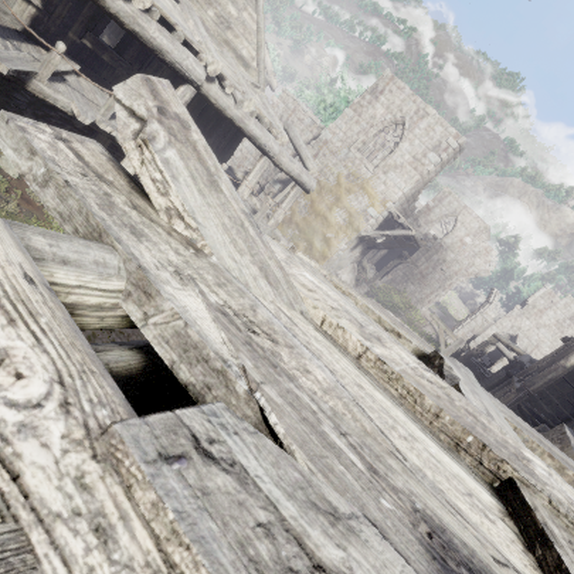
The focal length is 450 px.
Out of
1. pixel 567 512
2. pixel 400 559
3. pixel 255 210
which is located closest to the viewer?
pixel 400 559

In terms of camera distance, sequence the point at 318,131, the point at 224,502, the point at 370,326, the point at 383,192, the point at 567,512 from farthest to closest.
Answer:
the point at 318,131, the point at 383,192, the point at 370,326, the point at 567,512, the point at 224,502

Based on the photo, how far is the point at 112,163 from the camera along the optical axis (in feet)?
6.77

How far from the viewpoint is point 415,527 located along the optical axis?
1.13m

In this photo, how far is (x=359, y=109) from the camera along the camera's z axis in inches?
1013

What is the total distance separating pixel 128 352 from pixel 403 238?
85.5 feet

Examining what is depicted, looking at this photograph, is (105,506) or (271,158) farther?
(271,158)

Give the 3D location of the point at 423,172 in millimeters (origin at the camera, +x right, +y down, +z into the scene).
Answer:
(7218, -6216, 24392)

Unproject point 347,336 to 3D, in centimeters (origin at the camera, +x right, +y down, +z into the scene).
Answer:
(28, 22, 214)

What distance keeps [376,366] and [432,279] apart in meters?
47.5

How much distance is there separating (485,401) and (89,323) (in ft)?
8.09

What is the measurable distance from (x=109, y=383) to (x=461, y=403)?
5.96 feet

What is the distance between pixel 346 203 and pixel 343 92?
11.6 metres

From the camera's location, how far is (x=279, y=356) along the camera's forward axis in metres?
1.48

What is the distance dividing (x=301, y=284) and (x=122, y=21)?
8911mm

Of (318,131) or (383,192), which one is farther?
(318,131)

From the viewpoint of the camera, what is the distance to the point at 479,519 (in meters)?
1.47

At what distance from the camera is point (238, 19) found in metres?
12.6

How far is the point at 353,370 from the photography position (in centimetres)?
194

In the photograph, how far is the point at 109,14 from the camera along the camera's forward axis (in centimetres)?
850

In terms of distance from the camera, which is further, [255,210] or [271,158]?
[255,210]

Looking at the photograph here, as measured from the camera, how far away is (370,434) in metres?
1.45

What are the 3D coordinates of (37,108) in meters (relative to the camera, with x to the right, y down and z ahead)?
(-6.24, -4.48, 10.69)
